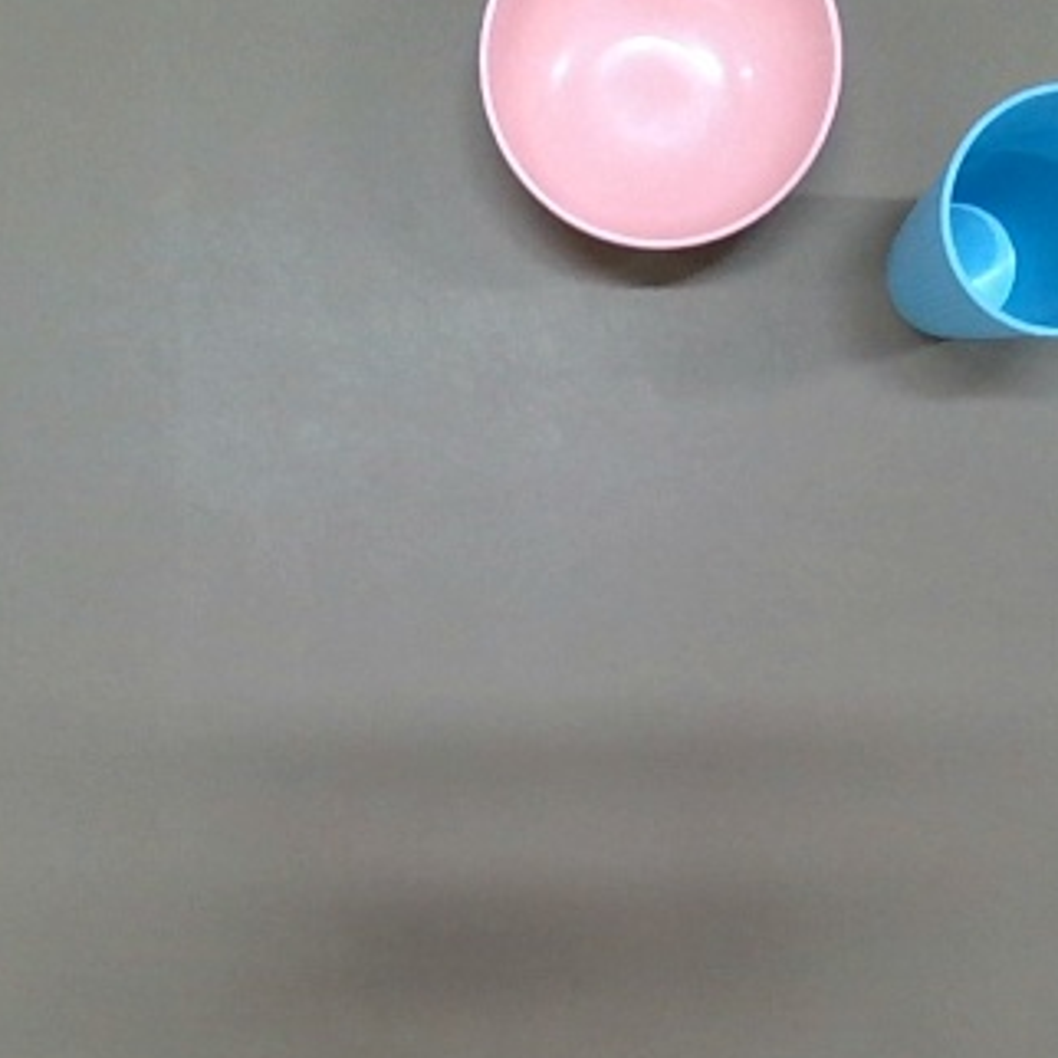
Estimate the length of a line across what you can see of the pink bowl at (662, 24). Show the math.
True size ≈ 13.4 cm
Edges: (481, 67), (839, 67)
Size in the image = 839 − 481 = 358 px
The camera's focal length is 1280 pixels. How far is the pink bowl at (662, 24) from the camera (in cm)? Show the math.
Depth = focal length × true size / size in the image = 1280 × 13.4 / 358 = 47.9 cm
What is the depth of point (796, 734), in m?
0.55
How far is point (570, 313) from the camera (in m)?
0.53
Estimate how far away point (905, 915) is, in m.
0.56
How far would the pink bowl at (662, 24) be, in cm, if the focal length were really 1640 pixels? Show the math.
Depth = focal length × true size / size in the image = 1640 × 13.4 / 358 = 61.4 cm
